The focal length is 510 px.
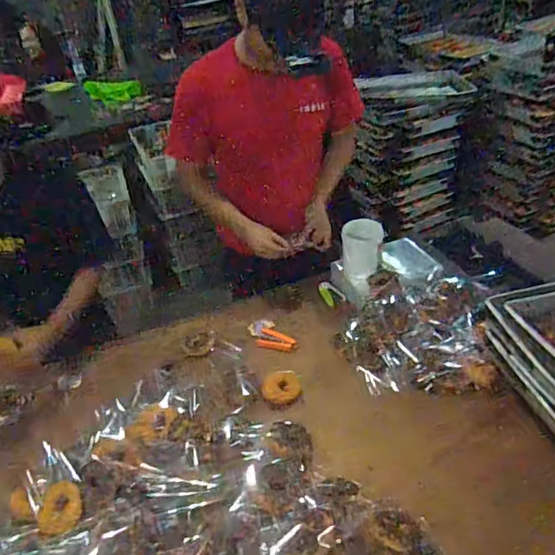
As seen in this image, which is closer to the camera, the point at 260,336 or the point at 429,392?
the point at 429,392

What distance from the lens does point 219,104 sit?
1.281 m

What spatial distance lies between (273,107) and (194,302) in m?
0.539

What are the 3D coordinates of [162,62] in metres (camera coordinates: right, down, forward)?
(-0.276, -0.518, 1.225)

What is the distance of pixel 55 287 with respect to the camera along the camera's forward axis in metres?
1.202

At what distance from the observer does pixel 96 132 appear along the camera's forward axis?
123.2 cm

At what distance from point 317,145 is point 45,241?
709mm

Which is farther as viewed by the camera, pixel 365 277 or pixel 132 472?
pixel 365 277

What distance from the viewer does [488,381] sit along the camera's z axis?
40.72 inches

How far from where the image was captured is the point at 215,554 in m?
0.808

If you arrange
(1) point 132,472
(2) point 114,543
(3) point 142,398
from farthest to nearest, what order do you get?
(3) point 142,398 > (1) point 132,472 > (2) point 114,543

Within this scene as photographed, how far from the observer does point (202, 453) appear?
3.100 ft

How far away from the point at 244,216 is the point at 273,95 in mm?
315

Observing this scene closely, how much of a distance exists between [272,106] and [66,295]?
0.687 m

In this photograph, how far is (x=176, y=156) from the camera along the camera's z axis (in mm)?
1317

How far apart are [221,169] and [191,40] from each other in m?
0.315

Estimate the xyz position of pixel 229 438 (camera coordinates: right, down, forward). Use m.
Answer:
(-0.093, 0.312, 0.986)

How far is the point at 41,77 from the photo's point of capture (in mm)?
1150

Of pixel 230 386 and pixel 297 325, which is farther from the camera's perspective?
pixel 297 325

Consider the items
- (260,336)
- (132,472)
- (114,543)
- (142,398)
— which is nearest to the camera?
(114,543)

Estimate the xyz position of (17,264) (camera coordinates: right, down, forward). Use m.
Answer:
(-0.595, -0.031, 1.164)

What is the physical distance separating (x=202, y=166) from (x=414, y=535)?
0.972 meters

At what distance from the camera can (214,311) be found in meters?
1.342
